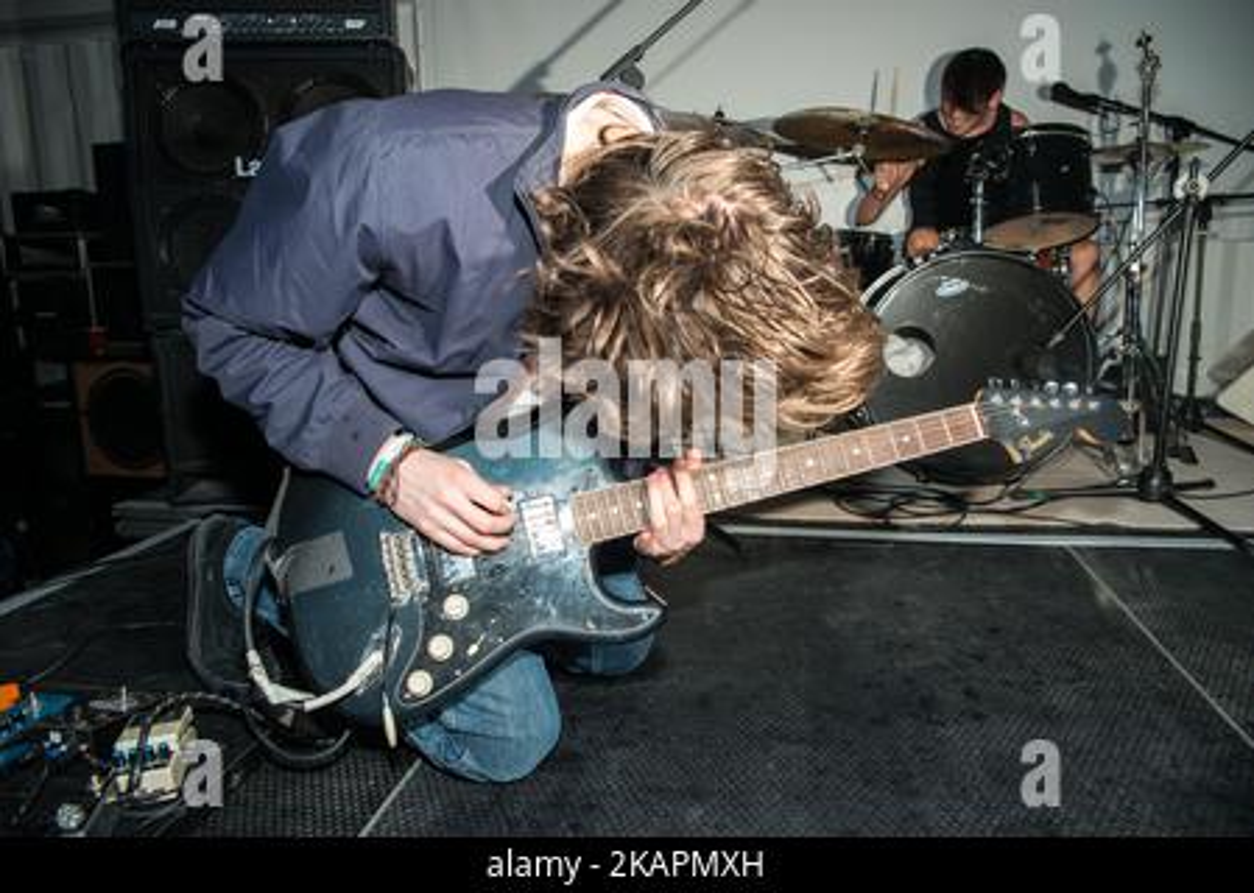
1. Depth estimate for the drum kit at (x=976, y=269), please.
[A] 205.3 cm
[B] 402.9 cm
A
2. Which one's nearer, the cymbal stand at (x=1135, y=272) or the guitar cable at (x=277, y=690)?
[A] the guitar cable
[B] the cymbal stand
A
3. Along the viewing direction, how far away is the jacket sleeve at (x=297, y=297)?
[A] 154.8 cm
[B] 230.2 cm
[C] 104.1 cm
[D] 70.1 cm
C
4. Which is nearer to us in this shot, pixel (x=347, y=570) or pixel (x=749, y=238)?
[A] pixel (x=347, y=570)
[B] pixel (x=749, y=238)
B
